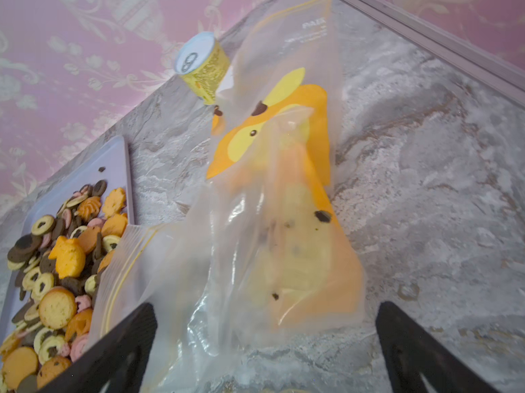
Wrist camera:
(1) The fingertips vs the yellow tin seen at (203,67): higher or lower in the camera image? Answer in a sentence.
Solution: The fingertips are lower in the camera image.
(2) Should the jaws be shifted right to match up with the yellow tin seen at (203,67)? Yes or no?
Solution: no
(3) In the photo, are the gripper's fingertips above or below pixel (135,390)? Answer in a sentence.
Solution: In the photo, the gripper's fingertips are above pixel (135,390).
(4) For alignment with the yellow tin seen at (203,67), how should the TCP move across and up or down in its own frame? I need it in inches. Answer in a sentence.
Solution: Move the gripper 3 inches left and 3 inches up.
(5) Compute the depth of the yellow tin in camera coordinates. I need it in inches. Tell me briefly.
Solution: Somewhere near 12 inches.
